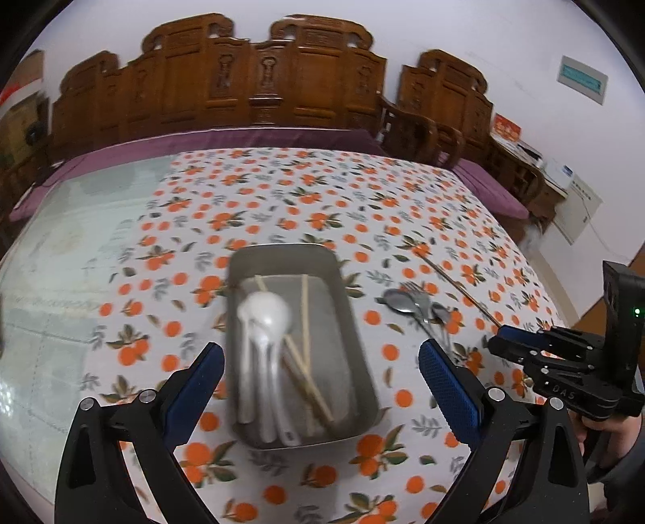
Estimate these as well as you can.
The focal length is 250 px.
<question>What's farther from the viewpoint: the grey metal tray seen at 346,310 or pixel 370,73? Reply in plain English.</question>
<answer>Comparing how far the grey metal tray seen at 346,310 and pixel 370,73 are from the camera, the farther is pixel 370,73.</answer>
<question>How far away from the viewer does the single wooden chopstick seen at 454,283 sit? No need to be exact. Reply in plain English.</question>
<answer>The picture puts the single wooden chopstick seen at 454,283 at a depth of 14 in.</answer>
<question>What distance is the fork seen at 421,303 from the camera at? No need to be exact. Reply in plain English.</question>
<answer>The scene depth at the fork seen at 421,303 is 13 in.</answer>
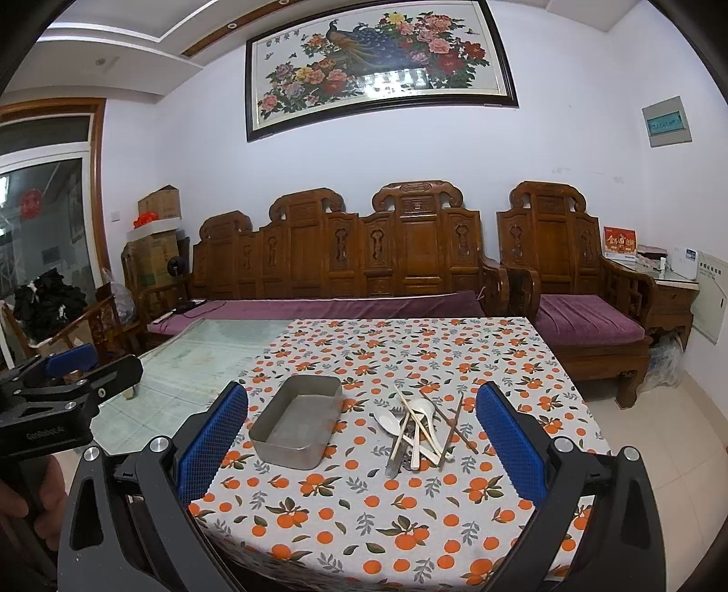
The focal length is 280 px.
<question>What's farther from the viewpoint: the armchair seen at 569,273 or the empty rectangular metal tin seen at 297,421? Reply in plain English.</question>
<answer>Comparing how far the armchair seen at 569,273 and the empty rectangular metal tin seen at 297,421 are from the camera, the farther is the armchair.</answer>
<question>How far away from the viewer does pixel 221,142 sit? No need to be exact. Reply in plain English.</question>
<answer>The picture puts pixel 221,142 at a depth of 67 in.</answer>
<question>What distance is the orange-patterned tablecloth seen at 364,514 from the camera at? No need to be exact. Reply in plain English.</question>
<answer>The scene depth at the orange-patterned tablecloth seen at 364,514 is 12 in.</answer>
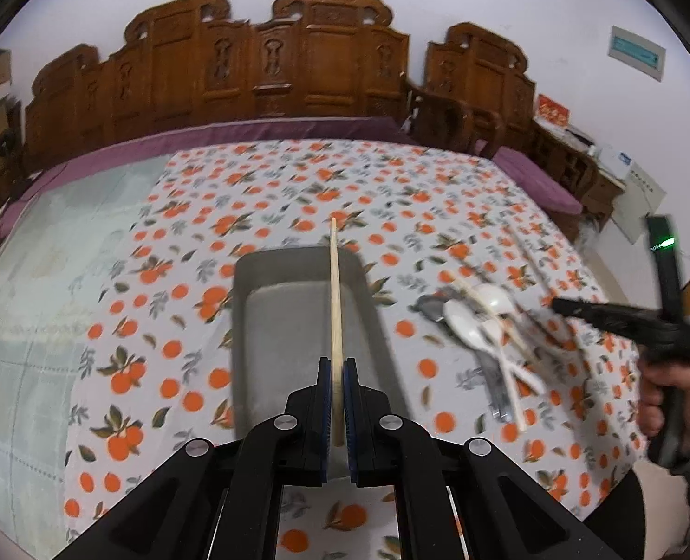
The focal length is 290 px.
<question>What's farther from the viewpoint: pixel 370,226 or pixel 395,462? Reply in plain English.</question>
<answer>Comparing how far pixel 370,226 and pixel 395,462 are from the camera, the farther is pixel 370,226.</answer>
<question>How far away from the viewer does the grey rectangular tray seen at 306,268 sit? No need to be exact. Reply in plain English.</question>
<answer>The picture puts the grey rectangular tray seen at 306,268 at a depth of 12 in.</answer>
<question>What distance is the tablecloth seen at 255,198 from the camera at? No need to be exact. Reply in plain English.</question>
<answer>The scene depth at the tablecloth seen at 255,198 is 17 in.</answer>
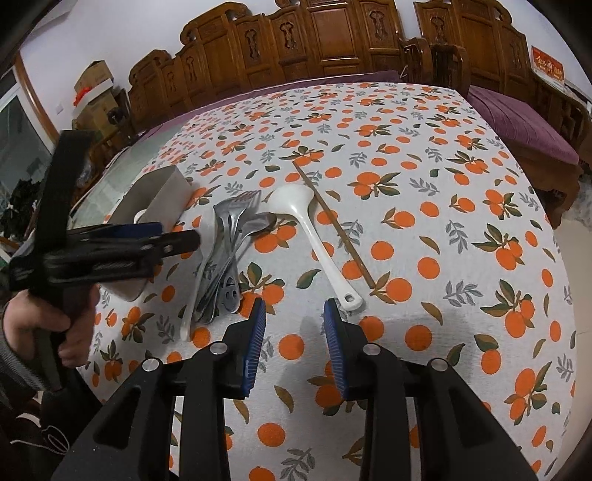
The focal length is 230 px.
<question>What's farther from the viewpoint: the orange-print cloth seen at 444,222 or pixel 254,423? Reply in plain English.</question>
<answer>Comparing how far the orange-print cloth seen at 444,222 and pixel 254,423 are from the camera, the farther is the orange-print cloth seen at 444,222.</answer>
<question>How far away from the viewer does the ladle seen at 350,300 sit? No need to be exact. Reply in plain English.</question>
<answer>The picture puts the ladle seen at 350,300 at a depth of 7 in.</answer>
<question>What distance is the tray seen at 167,192 from the camera at? No need to be exact. Reply in plain English.</question>
<answer>The scene depth at the tray seen at 167,192 is 11 in.</answer>
